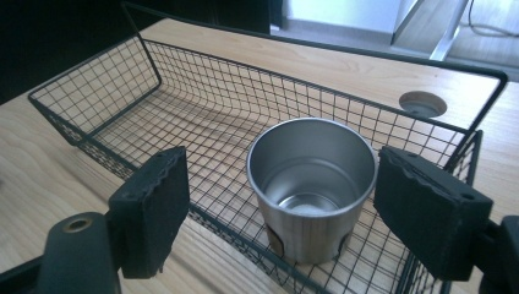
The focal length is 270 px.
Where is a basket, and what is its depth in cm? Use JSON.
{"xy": [156, 96], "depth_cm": 38.3}
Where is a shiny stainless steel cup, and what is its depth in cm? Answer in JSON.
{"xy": [312, 163], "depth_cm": 21.8}
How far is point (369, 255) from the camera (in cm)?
19.9
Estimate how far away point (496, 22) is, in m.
1.687
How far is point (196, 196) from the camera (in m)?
0.256
